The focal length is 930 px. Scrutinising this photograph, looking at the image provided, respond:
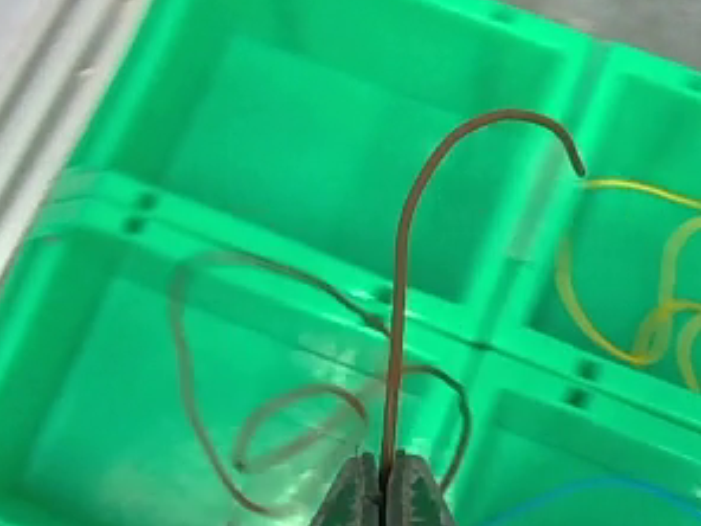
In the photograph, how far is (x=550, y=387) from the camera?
0.297 meters

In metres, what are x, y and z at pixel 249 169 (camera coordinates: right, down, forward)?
(-0.043, -0.039, 0.408)

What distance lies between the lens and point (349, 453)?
370 mm

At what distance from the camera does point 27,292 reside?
1.150 feet

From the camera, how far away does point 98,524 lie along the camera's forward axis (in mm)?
365

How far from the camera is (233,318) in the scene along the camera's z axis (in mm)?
378

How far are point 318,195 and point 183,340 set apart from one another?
0.274ft

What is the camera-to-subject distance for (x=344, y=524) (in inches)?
4.35

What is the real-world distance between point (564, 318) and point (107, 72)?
233 mm

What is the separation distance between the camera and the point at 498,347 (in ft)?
0.987

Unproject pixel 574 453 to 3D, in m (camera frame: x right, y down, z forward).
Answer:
(0.088, 0.075, 0.356)

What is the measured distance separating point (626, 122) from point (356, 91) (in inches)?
4.70

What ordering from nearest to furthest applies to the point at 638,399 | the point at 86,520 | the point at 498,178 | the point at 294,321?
the point at 638,399, the point at 294,321, the point at 86,520, the point at 498,178

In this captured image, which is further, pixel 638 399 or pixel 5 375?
pixel 5 375

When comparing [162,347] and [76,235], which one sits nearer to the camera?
[76,235]

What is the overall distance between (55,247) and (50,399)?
0.065 m

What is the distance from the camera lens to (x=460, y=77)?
14.95 inches

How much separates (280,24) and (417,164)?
8.2cm

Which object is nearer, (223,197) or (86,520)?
(86,520)

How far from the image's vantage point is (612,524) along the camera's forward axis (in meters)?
0.355

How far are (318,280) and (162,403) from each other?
0.353ft

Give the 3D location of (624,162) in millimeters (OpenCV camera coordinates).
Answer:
(113, -41, 384)

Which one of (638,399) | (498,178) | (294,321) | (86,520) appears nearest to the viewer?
(638,399)
